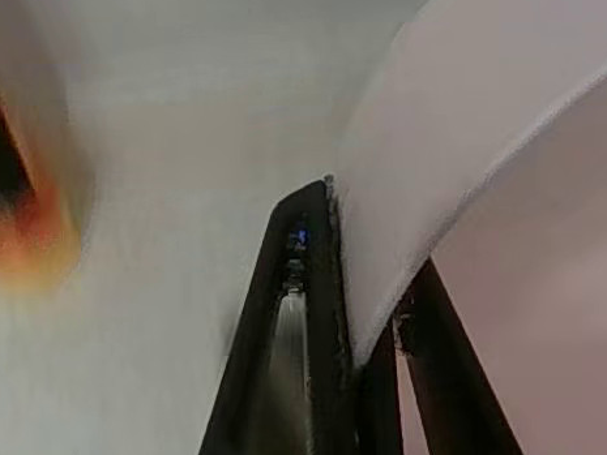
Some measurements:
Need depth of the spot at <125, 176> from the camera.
412 mm.
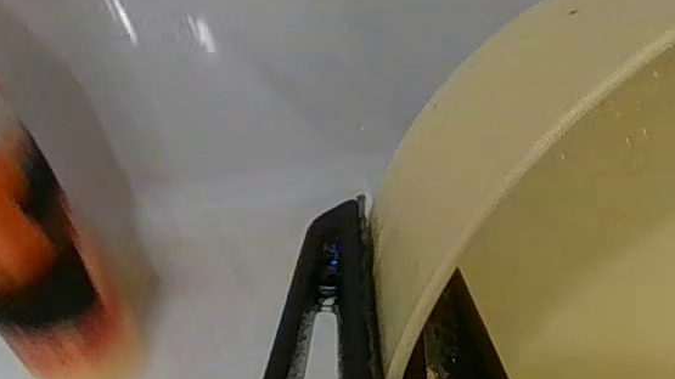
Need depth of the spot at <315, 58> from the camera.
403 mm.
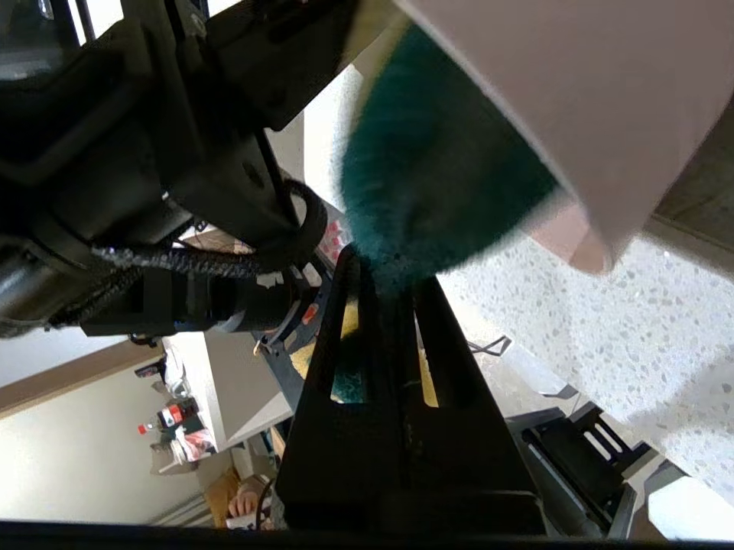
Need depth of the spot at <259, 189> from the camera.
150 mm.
